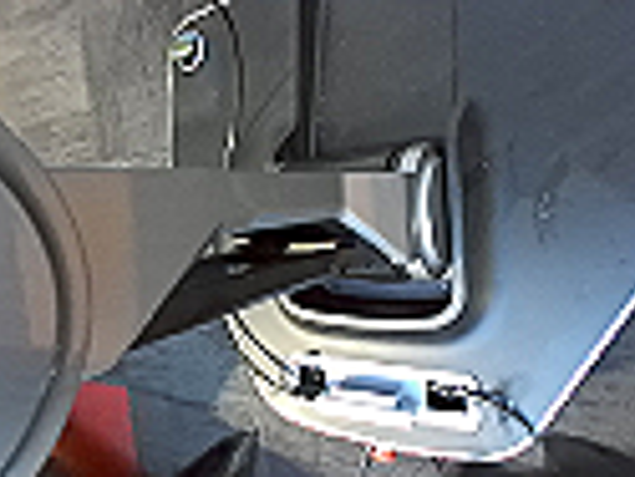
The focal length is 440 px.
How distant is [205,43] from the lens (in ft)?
2.075

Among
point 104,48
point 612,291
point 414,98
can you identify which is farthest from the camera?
point 104,48

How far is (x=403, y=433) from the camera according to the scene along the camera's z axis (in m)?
0.477

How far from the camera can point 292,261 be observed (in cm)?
29.4

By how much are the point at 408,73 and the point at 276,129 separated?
18.1cm

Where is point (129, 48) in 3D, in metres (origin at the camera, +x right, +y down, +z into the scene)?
(-0.448, -0.456, 1.078)

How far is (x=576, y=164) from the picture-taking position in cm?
40.0

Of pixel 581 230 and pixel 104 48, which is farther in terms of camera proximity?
pixel 104 48

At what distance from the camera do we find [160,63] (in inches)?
40.70

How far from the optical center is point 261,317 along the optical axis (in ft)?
1.913

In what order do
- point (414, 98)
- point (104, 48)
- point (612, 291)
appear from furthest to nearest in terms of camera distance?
point (104, 48) → point (414, 98) → point (612, 291)

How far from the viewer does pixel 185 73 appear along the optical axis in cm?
65.8

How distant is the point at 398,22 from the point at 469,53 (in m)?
0.120

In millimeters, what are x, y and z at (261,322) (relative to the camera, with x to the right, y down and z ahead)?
(-73, 110, 585)

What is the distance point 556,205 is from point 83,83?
3.962 ft

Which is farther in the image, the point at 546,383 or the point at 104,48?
the point at 104,48

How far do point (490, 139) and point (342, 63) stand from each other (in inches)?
9.28

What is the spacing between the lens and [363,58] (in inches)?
22.25

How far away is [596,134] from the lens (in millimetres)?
391

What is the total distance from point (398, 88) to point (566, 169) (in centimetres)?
22.2

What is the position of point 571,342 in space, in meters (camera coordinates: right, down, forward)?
(0.235, 0.096, 0.400)

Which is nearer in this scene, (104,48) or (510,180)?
(510,180)

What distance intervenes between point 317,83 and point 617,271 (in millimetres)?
402
